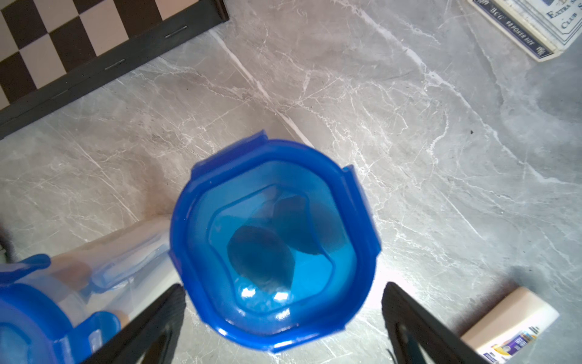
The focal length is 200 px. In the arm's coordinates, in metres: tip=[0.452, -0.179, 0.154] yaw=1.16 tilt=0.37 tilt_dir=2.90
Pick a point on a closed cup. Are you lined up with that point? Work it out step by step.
Closed cup: at (274, 245)
Going straight down, the gripper lands at: (284, 294)
Offset right in the image: about -0.004 m
Offset up in the image: about 0.026 m
Image right, in the arm's axes = (cos(yaw), sin(yaw)) = (cos(1.16), sin(1.16)) = (0.399, 0.917)
Image up, in the arm's axes = (-sin(yaw), cos(yaw)) = (-0.917, 0.399)
Move = offset right * image right + offset up * image up = -0.004 * (0.399, 0.917) + 0.026 * (-0.917, 0.399) = (-0.025, 0.007) m
Target = tip + move = (0.452, -0.179) + (-0.025, 0.007) = (0.427, -0.172) m
Length of the move = sqrt((-0.025)^2 + 0.007^2) = 0.026 m
Lined up (within 0.02 m)? 0.026 >= 0.02, so no
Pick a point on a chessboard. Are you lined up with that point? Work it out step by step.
Chessboard: at (63, 47)
Going straight down, the gripper lands at: (284, 294)
Offset right in the image: about -0.212 m
Offset up in the image: about 0.155 m
Image right, in the arm's axes = (cos(yaw), sin(yaw)) = (cos(1.16), sin(1.16)) = (0.399, 0.917)
Image up, in the arm's axes = (-sin(yaw), cos(yaw)) = (-0.917, 0.399)
Move = offset right * image right + offset up * image up = -0.212 * (0.399, 0.917) + 0.155 * (-0.917, 0.399) = (-0.227, -0.133) m
Target = tip + move = (0.452, -0.179) + (-0.227, -0.133) = (0.225, -0.312) m
Length of the move = sqrt((-0.227)^2 + (-0.133)^2) = 0.263 m
Lined up (within 0.02 m)? 0.263 >= 0.02, so no
